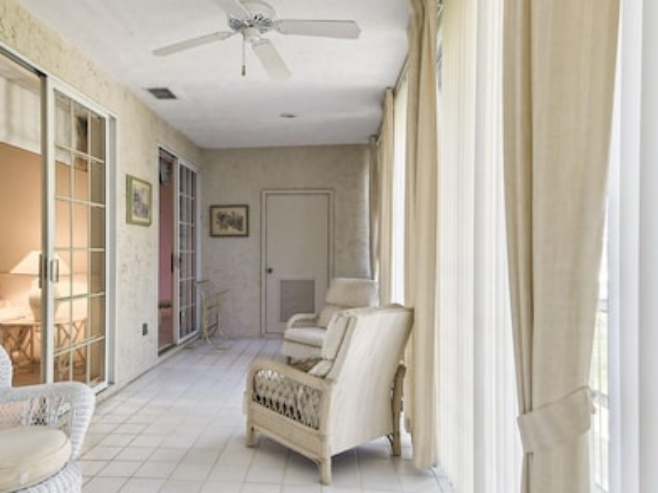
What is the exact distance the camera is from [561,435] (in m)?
1.20

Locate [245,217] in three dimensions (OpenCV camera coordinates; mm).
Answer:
(-1273, -447, 7052)

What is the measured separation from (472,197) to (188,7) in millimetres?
2064

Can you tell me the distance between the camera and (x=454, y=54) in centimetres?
241

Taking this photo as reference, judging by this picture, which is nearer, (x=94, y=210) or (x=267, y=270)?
(x=94, y=210)

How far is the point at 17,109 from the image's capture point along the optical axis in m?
3.05

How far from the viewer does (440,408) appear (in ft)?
9.13

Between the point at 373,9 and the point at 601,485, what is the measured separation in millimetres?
2702

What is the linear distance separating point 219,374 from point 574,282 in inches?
166

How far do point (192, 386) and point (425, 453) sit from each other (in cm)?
242

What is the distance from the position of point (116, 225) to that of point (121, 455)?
2064mm

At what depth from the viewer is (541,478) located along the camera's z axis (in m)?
1.25

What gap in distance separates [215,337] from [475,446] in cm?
531

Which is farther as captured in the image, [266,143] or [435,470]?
[266,143]

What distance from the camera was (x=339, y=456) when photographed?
9.73 feet

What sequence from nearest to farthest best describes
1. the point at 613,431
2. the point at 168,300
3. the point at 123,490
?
the point at 613,431 → the point at 123,490 → the point at 168,300

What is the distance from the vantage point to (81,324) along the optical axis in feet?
12.1

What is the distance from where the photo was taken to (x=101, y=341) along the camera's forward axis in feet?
13.0

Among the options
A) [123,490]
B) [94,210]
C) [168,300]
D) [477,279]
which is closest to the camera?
[477,279]

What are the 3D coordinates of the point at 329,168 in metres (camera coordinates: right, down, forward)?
(-0.02, -1.16, 7.01)

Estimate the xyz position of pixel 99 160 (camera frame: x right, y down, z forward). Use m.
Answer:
(-2.01, -0.76, 3.97)

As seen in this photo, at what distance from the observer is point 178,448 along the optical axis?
2.95 meters

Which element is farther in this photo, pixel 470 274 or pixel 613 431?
pixel 470 274
